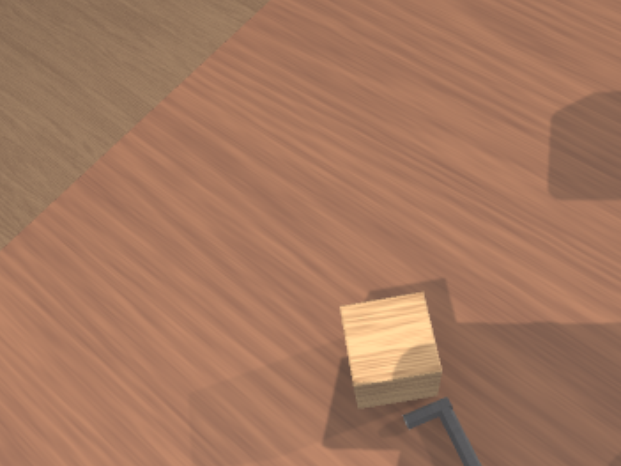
Input: Is the hex key at (x=462, y=450) nearer to the point the photo was taken from than point (x=193, y=298)? Answer in JSON.
Output: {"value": true}
Input: how far away is point (x=174, y=406) from the camera in this shot
Measure in inches. Roughly is fine. Answer in JSON.
Output: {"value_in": 9}
Input: If I'm looking through this camera, how far away is the cube at (x=391, y=349), in inches? Roughly is fine. Answer in JSON.
Output: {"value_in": 8}
Input: What's the spatial distance between the cube at (x=391, y=349) and point (x=174, y=406), in inches? Roughly is fine. Answer in JSON.
Output: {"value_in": 3}
Input: Please verify whether the lens is less than 35 inches from point (x=0, y=119). Answer in JSON.
Output: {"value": false}
